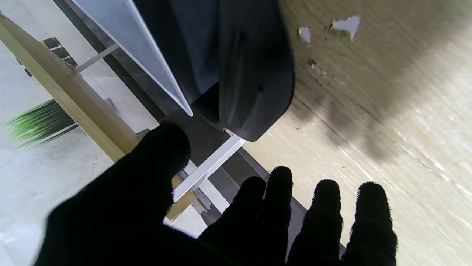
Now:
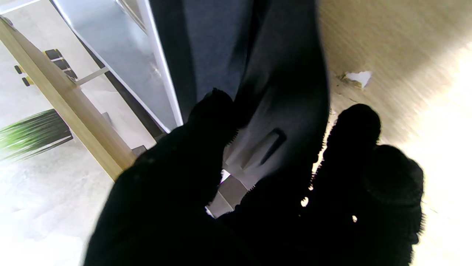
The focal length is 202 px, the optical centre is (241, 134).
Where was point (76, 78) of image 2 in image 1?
[76, 65]
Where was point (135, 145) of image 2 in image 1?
[139, 129]
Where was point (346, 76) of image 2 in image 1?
[333, 26]
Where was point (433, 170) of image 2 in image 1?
[435, 128]
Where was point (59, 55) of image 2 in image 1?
[58, 43]
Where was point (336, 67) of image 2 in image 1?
[322, 15]
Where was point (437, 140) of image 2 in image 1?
[439, 92]
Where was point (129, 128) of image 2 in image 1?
[133, 112]
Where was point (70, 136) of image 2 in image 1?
[75, 123]
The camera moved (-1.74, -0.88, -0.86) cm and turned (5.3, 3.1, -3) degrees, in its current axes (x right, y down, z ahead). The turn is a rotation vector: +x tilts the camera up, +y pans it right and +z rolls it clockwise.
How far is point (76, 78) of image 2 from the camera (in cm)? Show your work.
Match in image 1: (76, 65)
Lens distortion: small
Without the rotation = (76, 65) rotated by (-5.3, -3.1, 3) degrees = (66, 74)
Disparity in x = 66 − 76 = -10 px
Pixels from centre = 66 − 241 = -175 px
Depth = (focal length × move right − pixels from centre × move ahead) ÷ disparity = (202 × (-1.74) − (-175) × (-0.86)) ÷ (-10) = (-351.48 − 150.5) ÷ (-10) = -501.98 ÷ (-10) = 50.2 cm
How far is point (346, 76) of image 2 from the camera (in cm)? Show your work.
Match in image 1: (333, 26)
Lens distortion: small
Without the rotation = (333, 26) rotated by (-5.3, -3.1, 3) degrees = (321, 55)
Disparity in x = 321 − 346 = -25 px
Pixels from centre = 321 − 241 = 80 px
Depth = (focal length × move right − pixels from centre × move ahead) ÷ disparity = (202 × (-1.74) − 80 × (-0.86)) ÷ (-25) = (-351.48 − (-68.8)) ÷ (-25) = -282.68 ÷ (-25) = 11.3 cm
